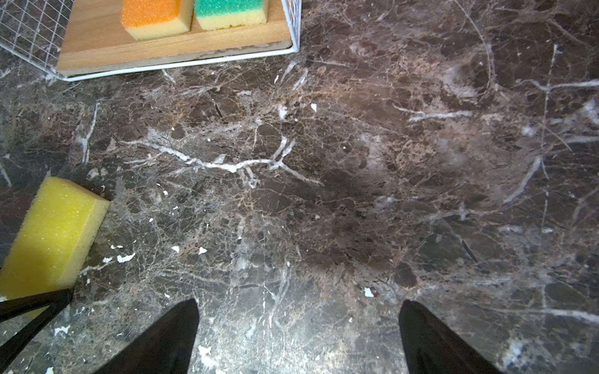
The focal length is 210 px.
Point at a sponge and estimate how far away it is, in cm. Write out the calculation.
Position in the image: (217, 13)
Edges: (196, 15), (267, 15)
Span in pixels = 267 − 196 = 71 px
Real span ≈ 7.0 cm
Depth = focal length × real span / span in pixels = 210 × 7.0 / 71 = 20.7 cm
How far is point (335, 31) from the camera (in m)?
0.209
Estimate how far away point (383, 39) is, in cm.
19.7
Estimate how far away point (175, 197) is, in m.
0.212
